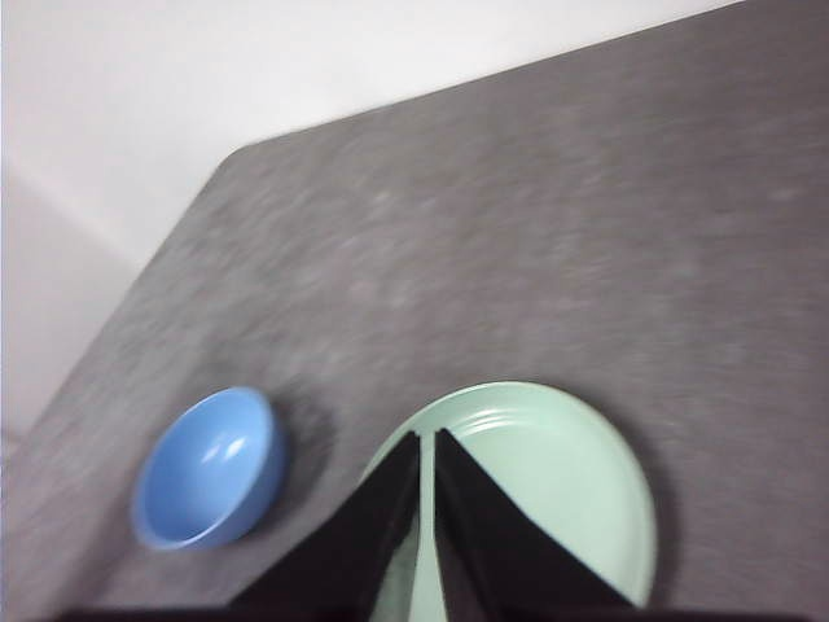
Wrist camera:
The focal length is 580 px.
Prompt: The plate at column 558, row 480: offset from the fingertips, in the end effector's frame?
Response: Right 8.4 cm / down 16.3 cm / forward 20.2 cm.

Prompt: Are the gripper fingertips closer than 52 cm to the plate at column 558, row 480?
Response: Yes.

